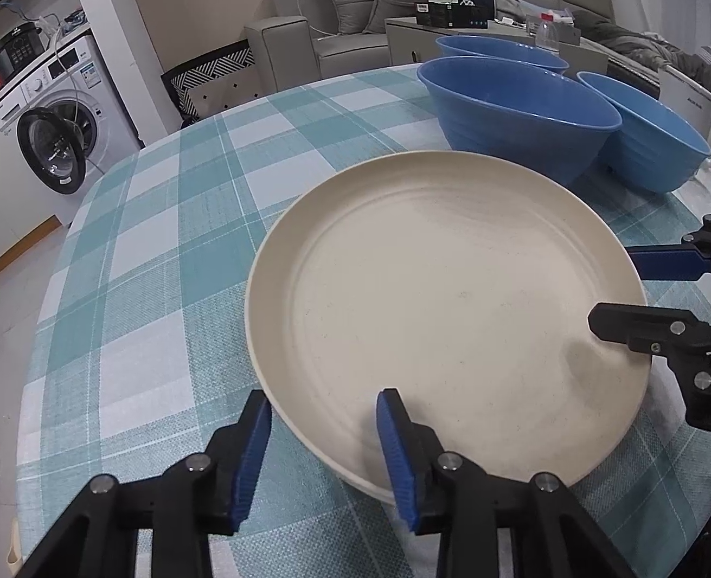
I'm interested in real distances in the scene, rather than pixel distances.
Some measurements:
Query: Checking: how far is the point at (x=320, y=276) from the point at (x=189, y=186)? Reply in plain English.
Result: Just about 9.2 inches.
Query: The point at (x=316, y=326) is how far from the point at (x=76, y=178)? Reply in plain English.
Result: It's about 58.7 inches.
Query: What's the depth to the point at (x=320, y=276)? Reply in plain English.
Result: It's about 7.0 inches away.
Query: how much further is the point at (x=76, y=178) than the point at (x=316, y=326) from the cam
Reply in plain English.
Result: Around 32.0 inches deeper.
Query: Quick one: depth of the point at (x=189, y=186)? Reply in plain English.
Result: Somewhere near 12.3 inches.
Query: Depth reading at the point at (x=399, y=432)? Reply in plain English.
Result: It's about 3.6 inches away.
Query: Of the point at (x=332, y=536) and the point at (x=56, y=350), which is a longer way from the camera? Reply in plain English.
Result: The point at (x=56, y=350) is deeper.
